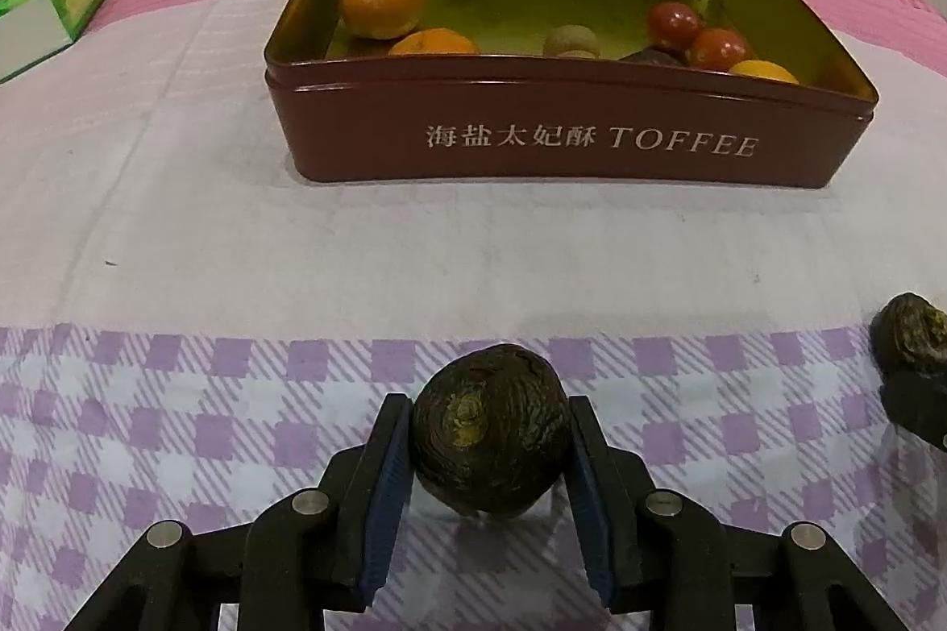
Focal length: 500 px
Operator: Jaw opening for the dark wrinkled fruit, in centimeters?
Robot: Roughly 3.5 centimetres
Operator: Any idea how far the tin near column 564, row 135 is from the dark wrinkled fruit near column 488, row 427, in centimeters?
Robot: Roughly 10.2 centimetres
